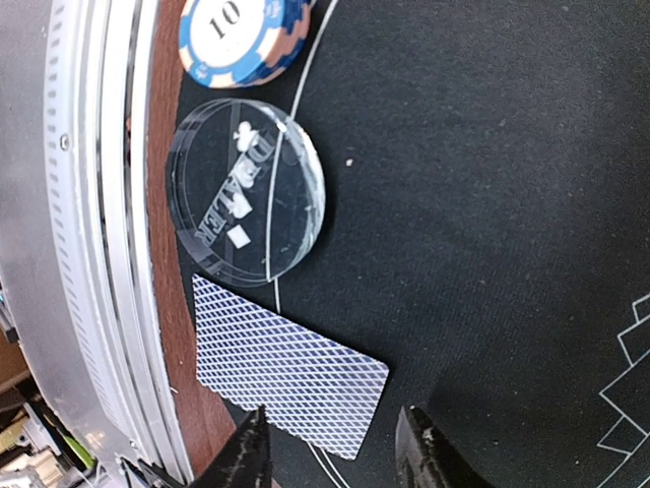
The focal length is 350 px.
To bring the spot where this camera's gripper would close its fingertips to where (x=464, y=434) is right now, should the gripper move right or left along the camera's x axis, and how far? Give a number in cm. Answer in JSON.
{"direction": "right", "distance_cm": 4.5}

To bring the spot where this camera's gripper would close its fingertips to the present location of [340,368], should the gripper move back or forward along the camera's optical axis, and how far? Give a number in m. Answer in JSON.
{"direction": "forward", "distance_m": 0.021}

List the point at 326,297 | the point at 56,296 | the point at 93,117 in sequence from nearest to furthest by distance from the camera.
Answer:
1. the point at 326,297
2. the point at 93,117
3. the point at 56,296

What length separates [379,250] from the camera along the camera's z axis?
0.313 ft

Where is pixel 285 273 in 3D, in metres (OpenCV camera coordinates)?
(-0.014, 0.011, 0.112)

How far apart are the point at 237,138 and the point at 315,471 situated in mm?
151

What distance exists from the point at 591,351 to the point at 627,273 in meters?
0.025

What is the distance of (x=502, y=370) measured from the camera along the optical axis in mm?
89

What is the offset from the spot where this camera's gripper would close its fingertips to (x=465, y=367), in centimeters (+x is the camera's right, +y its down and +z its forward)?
(3.9, -1.7, 0.2)

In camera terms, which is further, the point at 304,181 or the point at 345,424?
the point at 345,424

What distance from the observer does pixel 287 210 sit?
0.327ft

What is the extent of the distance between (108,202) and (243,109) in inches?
4.30

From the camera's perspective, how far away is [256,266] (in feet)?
0.361

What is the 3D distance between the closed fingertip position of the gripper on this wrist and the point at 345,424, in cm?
3.5

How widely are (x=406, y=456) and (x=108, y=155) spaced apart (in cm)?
18.0

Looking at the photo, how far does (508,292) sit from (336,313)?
53 millimetres

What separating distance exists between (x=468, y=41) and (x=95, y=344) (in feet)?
0.943

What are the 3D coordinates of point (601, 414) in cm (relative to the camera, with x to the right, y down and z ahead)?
(8.8, 5.6, 7.7)

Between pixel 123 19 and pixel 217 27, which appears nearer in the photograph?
pixel 217 27

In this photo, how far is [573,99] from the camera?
0.203ft

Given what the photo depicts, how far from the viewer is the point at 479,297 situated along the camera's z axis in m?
0.087

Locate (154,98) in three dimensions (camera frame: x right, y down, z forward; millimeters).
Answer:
(-71, -58, 120)

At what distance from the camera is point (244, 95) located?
0.098 meters

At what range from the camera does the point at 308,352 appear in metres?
0.117

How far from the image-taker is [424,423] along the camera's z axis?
0.259 feet

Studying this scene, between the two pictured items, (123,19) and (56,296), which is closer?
(123,19)

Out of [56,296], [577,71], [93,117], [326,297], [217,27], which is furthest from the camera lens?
[56,296]
